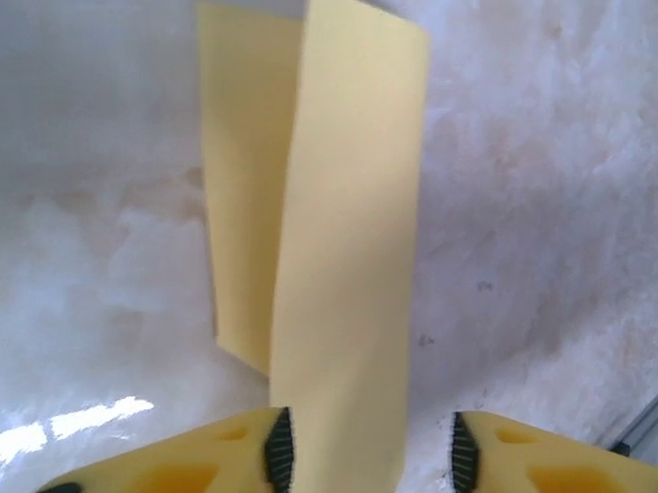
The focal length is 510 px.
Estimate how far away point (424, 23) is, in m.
0.214
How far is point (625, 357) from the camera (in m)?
0.495
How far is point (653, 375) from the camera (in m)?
0.584
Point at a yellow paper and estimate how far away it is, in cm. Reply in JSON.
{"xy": [250, 50], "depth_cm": 16.1}
